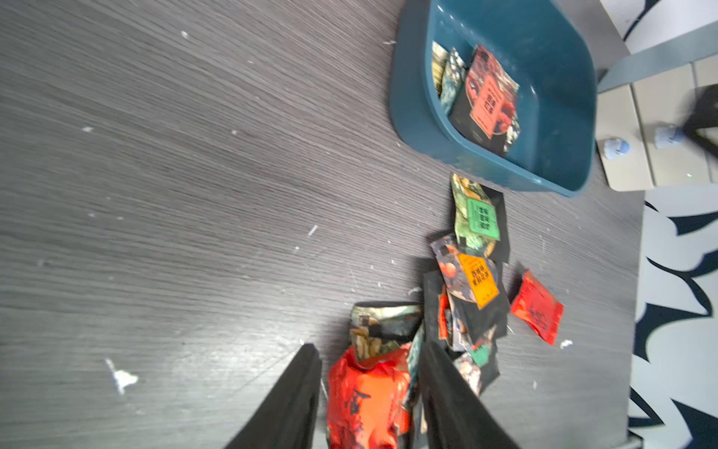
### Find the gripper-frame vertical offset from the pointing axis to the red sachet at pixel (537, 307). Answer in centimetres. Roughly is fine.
down: 15 cm

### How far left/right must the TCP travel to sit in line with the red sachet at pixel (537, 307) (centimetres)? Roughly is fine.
right: 22 cm

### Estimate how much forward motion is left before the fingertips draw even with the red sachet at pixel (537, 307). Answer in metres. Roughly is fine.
roughly 0.17 m

